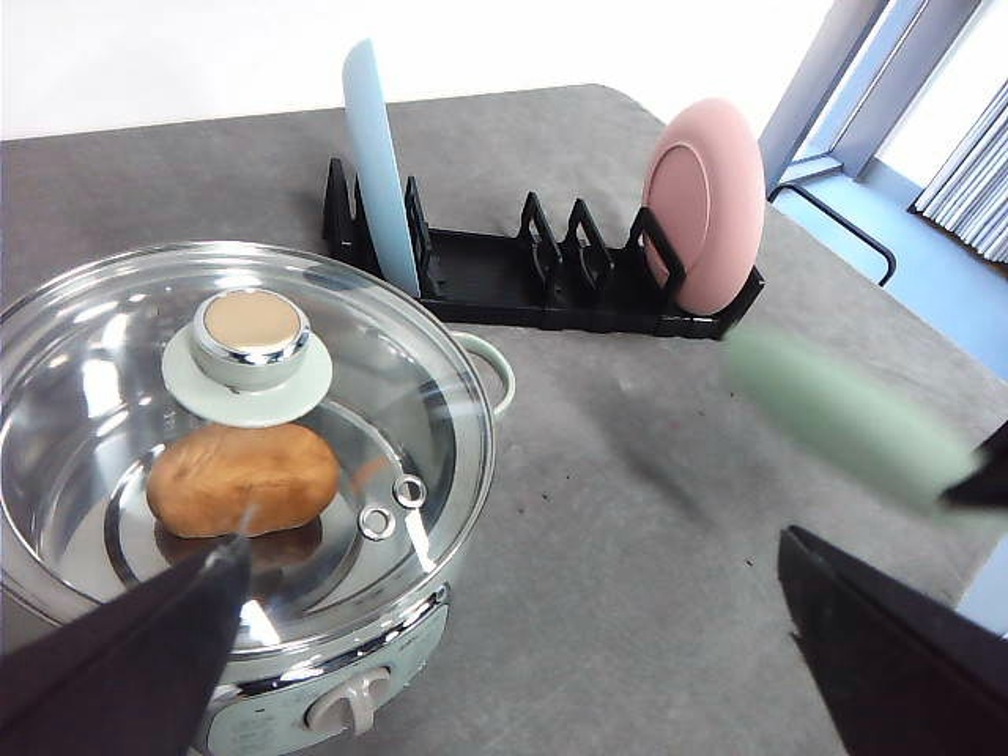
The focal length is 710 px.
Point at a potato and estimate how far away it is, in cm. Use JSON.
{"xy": [254, 481], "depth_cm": 36.6}
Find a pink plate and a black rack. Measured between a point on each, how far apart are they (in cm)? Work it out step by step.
Pink plate: at (704, 200), depth ≈ 63.1 cm
Black rack: at (529, 279), depth ≈ 70.5 cm
Gap in the image plane ≈ 16.4 cm
Depth gap = 70.5 - 63.1 = 7.4 cm
Total distance = √(gap in the image plane² + depth gap²) = √(16.4² + 7.4²) = 18.0 cm
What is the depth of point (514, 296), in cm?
68.5
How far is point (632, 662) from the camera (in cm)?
46.5
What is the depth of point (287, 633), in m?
0.286
